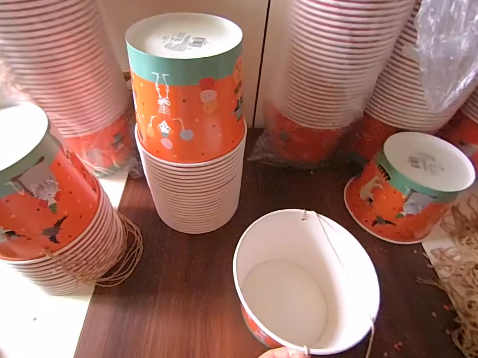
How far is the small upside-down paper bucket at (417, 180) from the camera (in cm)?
47.5
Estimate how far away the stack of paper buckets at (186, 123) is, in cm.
41.4
